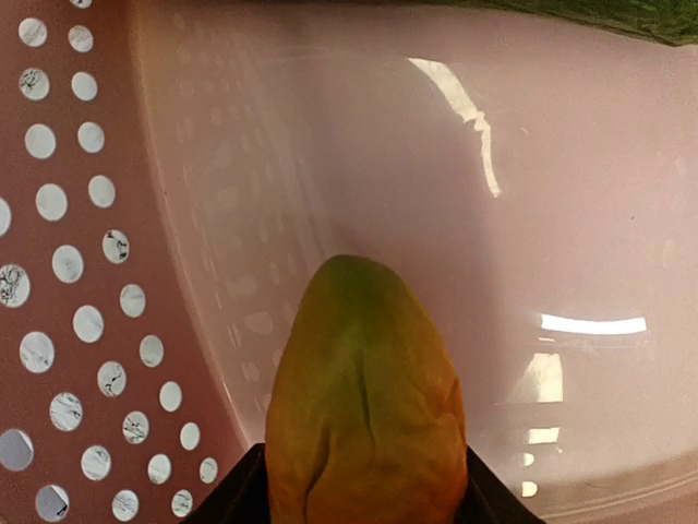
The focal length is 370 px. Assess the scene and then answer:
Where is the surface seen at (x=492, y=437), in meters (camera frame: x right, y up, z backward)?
(0.041, -0.050, -0.097)

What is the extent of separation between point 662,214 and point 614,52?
0.136 feet

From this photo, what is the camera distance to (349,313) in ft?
0.230

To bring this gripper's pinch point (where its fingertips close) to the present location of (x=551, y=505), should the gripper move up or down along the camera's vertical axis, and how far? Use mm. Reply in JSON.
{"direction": "down", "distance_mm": 32}

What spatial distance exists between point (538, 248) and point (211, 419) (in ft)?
0.347

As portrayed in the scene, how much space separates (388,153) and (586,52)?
0.055m

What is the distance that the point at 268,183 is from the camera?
0.293ft

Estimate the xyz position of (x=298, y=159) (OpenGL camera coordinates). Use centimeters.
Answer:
(-1.4, 2.7, -8.6)

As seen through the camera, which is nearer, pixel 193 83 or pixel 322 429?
pixel 322 429

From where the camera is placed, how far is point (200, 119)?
88 mm

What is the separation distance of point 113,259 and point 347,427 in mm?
69

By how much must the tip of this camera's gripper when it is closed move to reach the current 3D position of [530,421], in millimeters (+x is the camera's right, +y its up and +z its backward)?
(50, 8, -1)

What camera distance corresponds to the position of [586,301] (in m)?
0.081

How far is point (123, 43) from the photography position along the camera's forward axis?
0.081 metres

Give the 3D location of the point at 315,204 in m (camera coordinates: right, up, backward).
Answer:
(-0.010, 0.016, -0.089)

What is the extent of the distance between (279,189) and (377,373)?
0.051 meters

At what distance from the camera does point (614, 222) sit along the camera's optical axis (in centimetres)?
7.4

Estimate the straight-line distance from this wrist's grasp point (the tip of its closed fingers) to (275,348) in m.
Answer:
0.040

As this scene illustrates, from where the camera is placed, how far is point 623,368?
83mm

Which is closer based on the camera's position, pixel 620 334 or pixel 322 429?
pixel 322 429

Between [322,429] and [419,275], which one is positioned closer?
[322,429]

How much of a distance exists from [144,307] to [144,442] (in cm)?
3.6

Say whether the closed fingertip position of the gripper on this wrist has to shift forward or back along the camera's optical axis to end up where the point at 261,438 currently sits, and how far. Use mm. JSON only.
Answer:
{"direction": "forward", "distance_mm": 24}

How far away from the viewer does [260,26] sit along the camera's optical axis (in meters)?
0.078

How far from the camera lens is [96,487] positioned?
6.0cm
